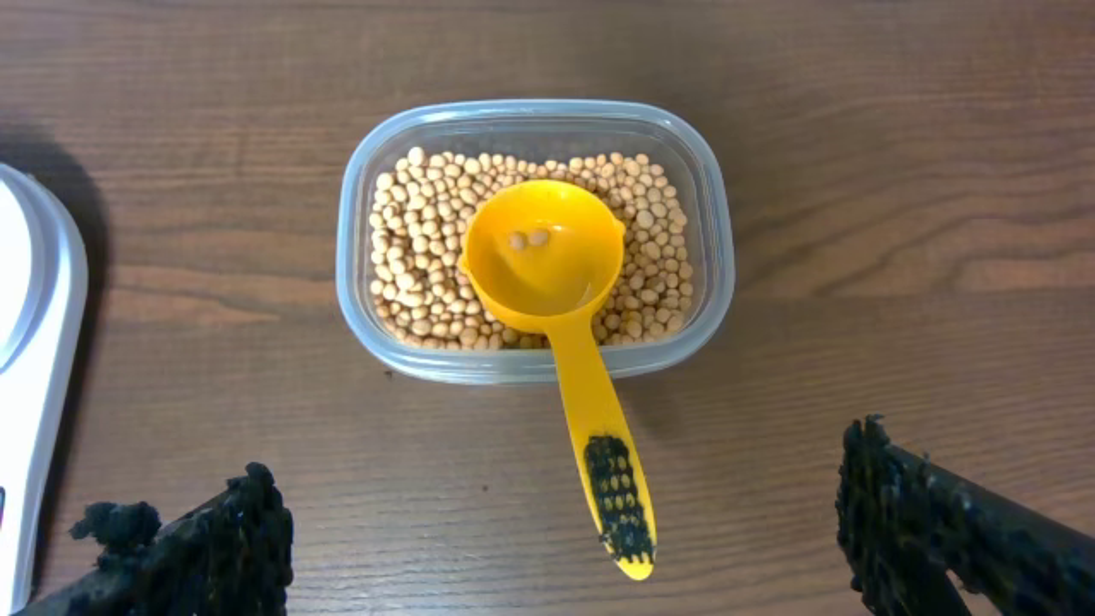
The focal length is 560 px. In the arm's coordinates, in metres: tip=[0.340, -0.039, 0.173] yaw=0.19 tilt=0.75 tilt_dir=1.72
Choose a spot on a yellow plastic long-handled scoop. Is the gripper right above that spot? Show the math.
Yellow plastic long-handled scoop: pixel (541, 281)
Where the gripper would land: (526, 493)
Gap right in the image ≈ 0.004 m
Gap up in the image ≈ 0.091 m
Image right, in the arm's axes = (cos(yaw), sin(yaw)) = (cos(0.19), sin(0.19)) = (0.982, 0.189)
Image up, in the arm's axes = (-sin(yaw), cos(yaw)) = (-0.189, 0.982)
Move = gap right × image right + gap up × image up = 0.004 × (0.982, 0.189) + 0.091 × (-0.189, 0.982) = (-0.013, 0.090) m
Goal = tip + move = (0.340, -0.039) + (-0.013, 0.090) = (0.327, 0.051) m
Distance to move = √((-0.013)² + 0.090²) = 0.091 m
Lined up (within 0.02 m)? 0.091 ≥ 0.02, so no
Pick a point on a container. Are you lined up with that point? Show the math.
Container: pixel (538, 130)
Where the gripper would land: (526, 493)
Gap right in the image ≈ 0.000 m
Gap up in the image ≈ 0.156 m
Image right, in the arm's axes = (cos(yaw), sin(yaw)) = (cos(0.19), sin(0.19)) = (0.982, 0.189)
Image up, in the arm's axes = (-sin(yaw), cos(yaw)) = (-0.189, 0.982)
Move = gap right × image right + gap up × image up = 0.000 × (0.982, 0.189) + 0.156 × (-0.189, 0.982) = (-0.029, 0.153) m
Goal = tip + move = (0.340, -0.039) + (-0.029, 0.153) = (0.311, 0.114) m
Distance to move = √((-0.029)² + 0.153²) = 0.156 m
Lined up (within 0.02 m)? 0.156 ≥ 0.02, so no
